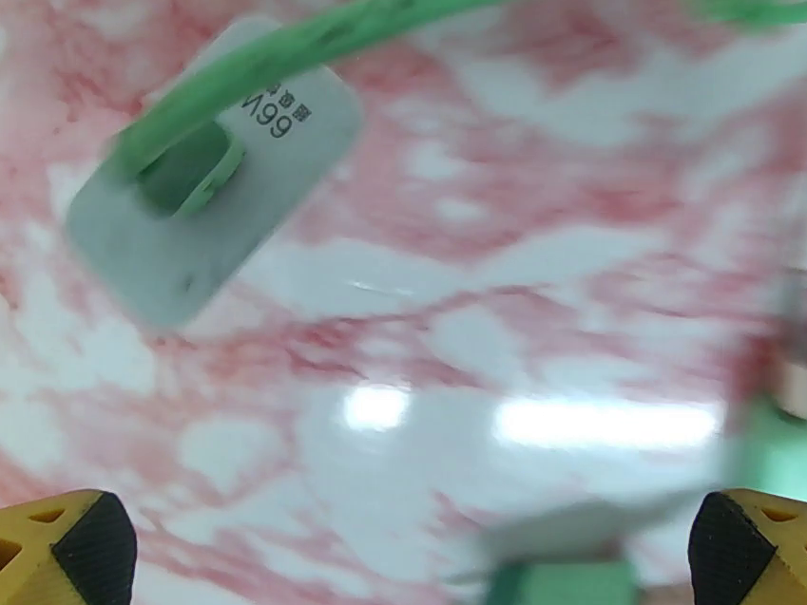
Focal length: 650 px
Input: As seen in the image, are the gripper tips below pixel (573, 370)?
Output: yes
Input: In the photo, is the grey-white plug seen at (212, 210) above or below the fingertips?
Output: above
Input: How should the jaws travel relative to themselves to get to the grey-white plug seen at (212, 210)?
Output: 2.3 cm left, 4.1 cm up, 2.6 cm forward
